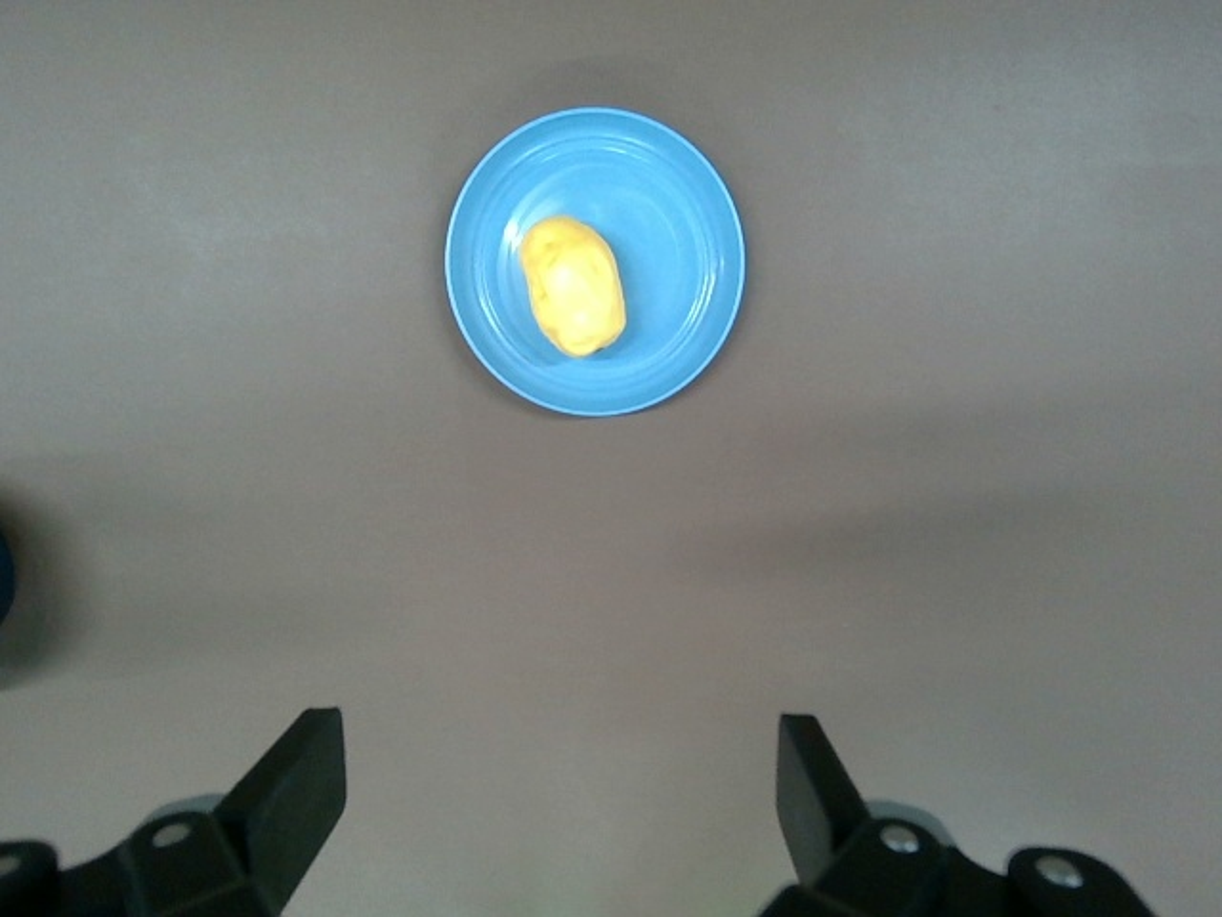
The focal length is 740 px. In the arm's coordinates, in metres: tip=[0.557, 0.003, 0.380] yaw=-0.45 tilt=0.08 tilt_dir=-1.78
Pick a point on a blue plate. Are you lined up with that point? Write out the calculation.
Blue plate: at (604, 167)
Spot straight below the gripper: (585, 442)
Gap right in the picture ≈ 0.018 m
Gap up in the picture ≈ 0.188 m
Picture right, in the arm's axes = (cos(yaw), sin(yaw)) = (cos(-0.45), sin(-0.45)) = (0.900, -0.435)
Picture up, in the arm's axes = (-sin(yaw), cos(yaw)) = (0.435, 0.900)
Move = gap right × picture right + gap up × picture up = 0.018 × (0.900, -0.435) + 0.188 × (0.435, 0.900) = (0.098, 0.161) m
Goal = tip + move = (0.557, 0.003) + (0.098, 0.161) = (0.655, 0.164) m
Distance to move = √(0.098² + 0.161²) = 0.188 m
Lined up (within 0.02 m)? 0.188 ≥ 0.02, so no
